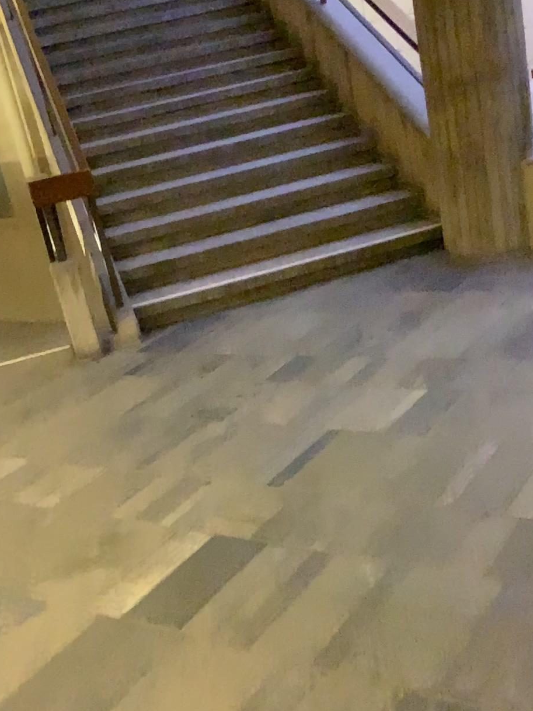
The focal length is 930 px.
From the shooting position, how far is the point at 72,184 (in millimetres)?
4964

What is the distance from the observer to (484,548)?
2484 mm

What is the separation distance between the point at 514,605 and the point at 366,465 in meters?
0.94

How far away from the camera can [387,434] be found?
3281 mm

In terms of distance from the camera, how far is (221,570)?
264 centimetres

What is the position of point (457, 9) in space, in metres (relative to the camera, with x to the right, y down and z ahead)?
(0.97, -1.75, 4.78)

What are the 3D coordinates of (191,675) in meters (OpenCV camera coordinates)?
(-0.18, 0.77, 2.21)

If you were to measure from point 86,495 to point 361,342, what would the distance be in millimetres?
1547

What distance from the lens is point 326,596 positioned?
241 centimetres

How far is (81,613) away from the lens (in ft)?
8.41

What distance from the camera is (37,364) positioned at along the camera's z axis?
492cm

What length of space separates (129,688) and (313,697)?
0.46m

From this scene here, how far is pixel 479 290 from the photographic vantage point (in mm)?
4653

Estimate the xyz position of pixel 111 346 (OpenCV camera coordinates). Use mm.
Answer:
(-815, -44, 4918)

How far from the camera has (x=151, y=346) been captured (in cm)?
480

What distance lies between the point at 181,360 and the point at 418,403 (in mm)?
1429
